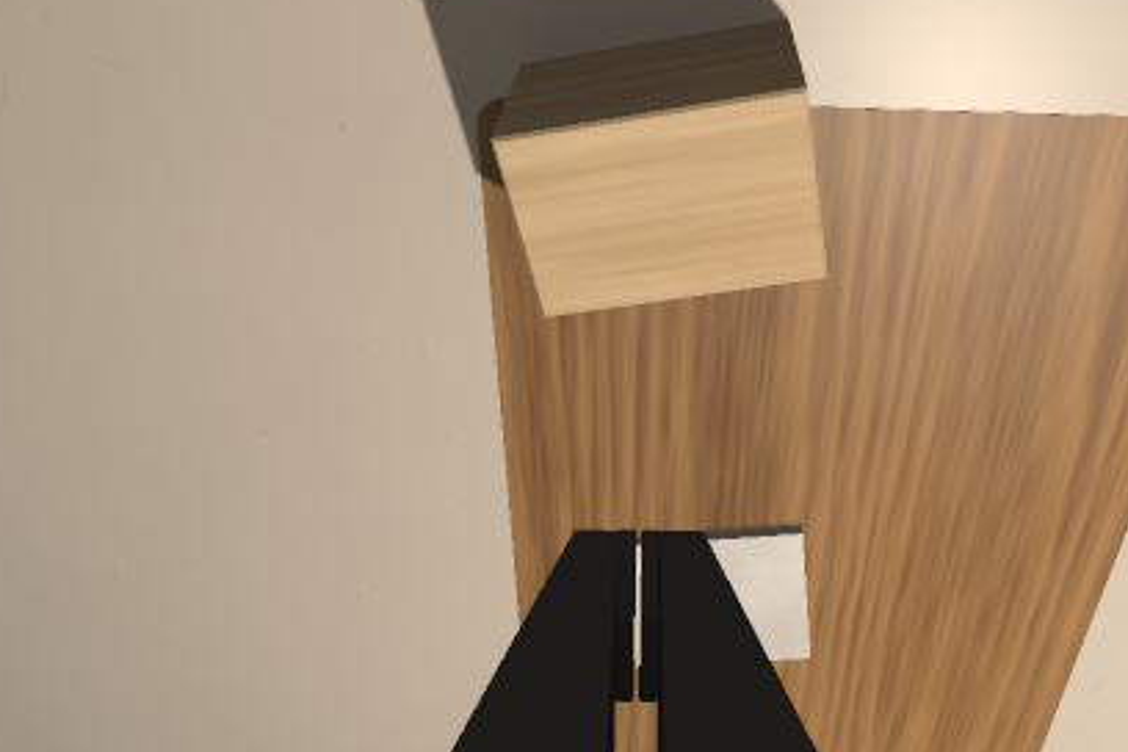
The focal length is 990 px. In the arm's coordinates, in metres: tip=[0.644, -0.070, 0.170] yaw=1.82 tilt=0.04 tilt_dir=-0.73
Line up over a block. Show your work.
Block: at (664, 170)
Where the gripper would land: (658, 201)
Error right in the picture ~ 0.001 m
Error up in the picture ~ 0.007 m
Picture right, in the arm's axes = (cos(yaw), sin(yaw)) = (cos(1.82), sin(1.82)) = (-0.247, 0.969)
Picture up, in the arm's axes = (-sin(yaw), cos(yaw)) = (-0.969, -0.247)
Move = error right * picture right + error up * picture up = 0.001 * (-0.247, 0.969) + 0.007 * (-0.969, -0.247) = (-0.007, -0.001) m
Goal = tip + move = (0.644, -0.070) + (-0.007, -0.001) = (0.637, -0.071) m
Distance to move = sqrt((-0.007)**2 + (-0.001)**2) = 0.007 m
Lined up before moving (within 0.02 m)? 0.007 < 0.02, so yes
